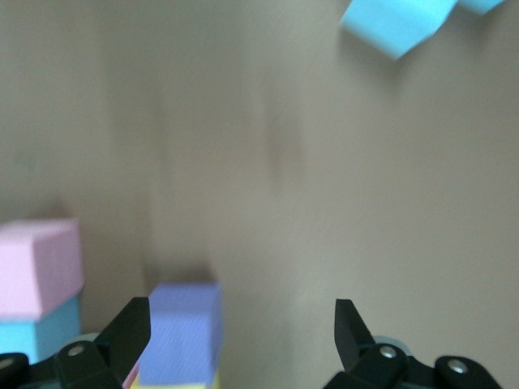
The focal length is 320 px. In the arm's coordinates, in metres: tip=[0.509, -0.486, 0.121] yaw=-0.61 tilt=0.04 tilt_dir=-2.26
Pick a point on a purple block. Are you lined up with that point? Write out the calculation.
Purple block: at (181, 354)
Going straight down, the gripper lands at: (251, 247)
Offset right in the image ≈ -0.054 m
Offset up in the image ≈ -0.067 m
Image right, in the arm's axes = (cos(yaw), sin(yaw)) = (cos(-0.61), sin(-0.61)) = (0.820, -0.573)
Image up, in the arm's axes = (-sin(yaw), cos(yaw)) = (0.573, 0.820)
Move = offset right × image right + offset up × image up = -0.054 × (0.820, -0.573) + (-0.067) × (0.573, 0.820) = (-0.083, -0.024) m
Goal = tip + move = (0.509, -0.486) + (-0.083, -0.024) = (0.426, -0.510) m
Length of the move = √((-0.083)² + (-0.024)²) = 0.086 m
Lined up (within 0.02 m)? 0.086 ≥ 0.02, so no
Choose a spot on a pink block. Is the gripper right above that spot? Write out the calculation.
Pink block: at (40, 250)
Going straight down, the gripper lands at: (251, 247)
Offset right in the image ≈ -0.164 m
Offset up in the image ≈ 0.012 m
Image right, in the arm's axes = (cos(yaw), sin(yaw)) = (cos(-0.61), sin(-0.61)) = (0.820, -0.573)
Image up, in the arm's axes = (-sin(yaw), cos(yaw)) = (0.573, 0.820)
Move = offset right × image right + offset up × image up = -0.164 × (0.820, -0.573) + 0.012 × (0.573, 0.820) = (-0.128, 0.104) m
Goal = tip + move = (0.509, -0.486) + (-0.128, 0.104) = (0.381, -0.382) m
Length of the move = √((-0.128)² + 0.104²) = 0.165 m
Lined up (within 0.02 m)? 0.165 ≥ 0.02, so no
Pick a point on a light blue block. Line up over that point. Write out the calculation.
Light blue block: at (393, 24)
Going straight down, the gripper lands at: (251, 247)
Offset right in the image ≈ 0.109 m
Offset up in the image ≈ 0.179 m
Image right, in the arm's axes = (cos(yaw), sin(yaw)) = (cos(-0.61), sin(-0.61)) = (0.820, -0.573)
Image up, in the arm's axes = (-sin(yaw), cos(yaw)) = (0.573, 0.820)
Move = offset right × image right + offset up × image up = 0.109 × (0.820, -0.573) + 0.179 × (0.573, 0.820) = (0.192, 0.084) m
Goal = tip + move = (0.509, -0.486) + (0.192, 0.084) = (0.701, -0.402) m
Length of the move = √(0.192² + 0.084²) = 0.210 m
Lined up before the move (within 0.02 m)? 0.210 ≥ 0.02, so no
